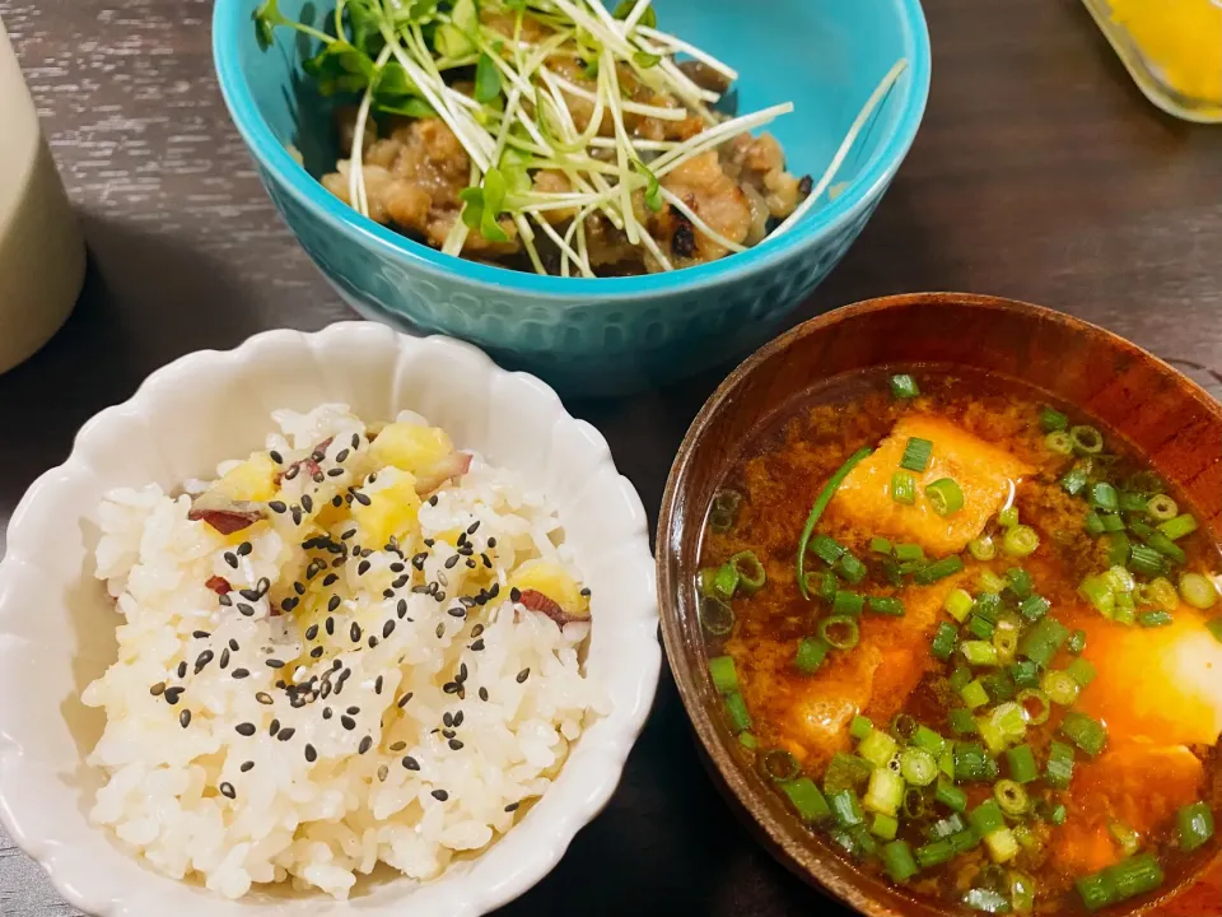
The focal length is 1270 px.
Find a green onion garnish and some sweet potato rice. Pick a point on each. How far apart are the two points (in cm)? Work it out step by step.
Green onion garnish: pixel (820, 511), depth ≈ 24.2 cm
Sweet potato rice: pixel (335, 657), depth ≈ 20.6 cm
Difference across the image ≈ 8.8 cm
Depth difference = 24.2 - 20.6 = 3.6 cm
Distance = sqrt(difference across the image^2 + depth difference^2) = sqrt(8.8^2 + 3.6^2) = 9.5 cm
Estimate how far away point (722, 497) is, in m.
0.243
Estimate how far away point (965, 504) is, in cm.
24.2
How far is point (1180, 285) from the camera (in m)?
0.295
